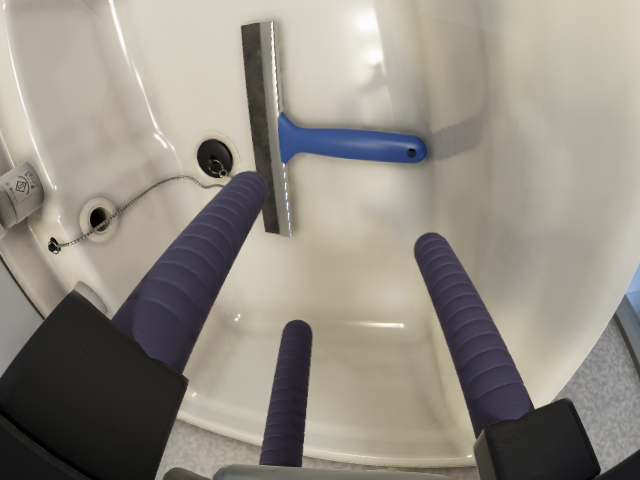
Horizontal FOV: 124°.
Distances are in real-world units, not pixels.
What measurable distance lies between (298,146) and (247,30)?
11.3 centimetres

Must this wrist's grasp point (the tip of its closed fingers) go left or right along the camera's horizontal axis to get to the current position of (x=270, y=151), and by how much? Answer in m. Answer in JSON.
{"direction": "left", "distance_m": 0.048}

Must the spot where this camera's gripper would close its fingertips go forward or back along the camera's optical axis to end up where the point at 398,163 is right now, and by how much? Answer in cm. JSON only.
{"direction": "forward", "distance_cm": 10.2}

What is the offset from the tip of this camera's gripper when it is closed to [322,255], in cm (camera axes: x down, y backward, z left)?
(0.9, -18.4, 0.1)

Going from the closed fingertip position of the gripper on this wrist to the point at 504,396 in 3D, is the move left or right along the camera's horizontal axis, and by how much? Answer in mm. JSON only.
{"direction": "right", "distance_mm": 41}

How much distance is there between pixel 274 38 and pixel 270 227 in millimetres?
190

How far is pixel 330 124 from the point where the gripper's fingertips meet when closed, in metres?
0.146

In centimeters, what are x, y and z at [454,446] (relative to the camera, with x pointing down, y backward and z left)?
(21.5, -23.3, -14.0)

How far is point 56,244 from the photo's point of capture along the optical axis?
206 millimetres

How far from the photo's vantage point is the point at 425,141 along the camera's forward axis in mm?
213

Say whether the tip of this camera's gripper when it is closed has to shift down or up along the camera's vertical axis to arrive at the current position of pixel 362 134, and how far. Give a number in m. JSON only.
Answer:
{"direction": "up", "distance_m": 0.091}

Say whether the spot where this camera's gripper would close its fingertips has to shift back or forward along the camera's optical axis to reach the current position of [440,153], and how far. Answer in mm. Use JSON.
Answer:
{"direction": "forward", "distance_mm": 50}

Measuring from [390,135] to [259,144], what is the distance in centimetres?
12.0

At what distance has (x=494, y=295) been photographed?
0.477 feet

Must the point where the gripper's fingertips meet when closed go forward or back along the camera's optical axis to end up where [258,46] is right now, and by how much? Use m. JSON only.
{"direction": "forward", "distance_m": 0.065}

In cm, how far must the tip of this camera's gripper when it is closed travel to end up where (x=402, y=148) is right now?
12.4

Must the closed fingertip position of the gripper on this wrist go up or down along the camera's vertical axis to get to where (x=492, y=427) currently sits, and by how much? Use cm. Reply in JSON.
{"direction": "down", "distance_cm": 3.4}

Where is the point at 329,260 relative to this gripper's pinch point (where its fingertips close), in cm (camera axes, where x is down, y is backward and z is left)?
(1.4, -18.5, -0.7)

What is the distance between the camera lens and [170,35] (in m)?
0.212

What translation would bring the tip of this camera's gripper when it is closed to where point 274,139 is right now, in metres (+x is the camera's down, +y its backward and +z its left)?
(-0.097, -0.109, 0.044)
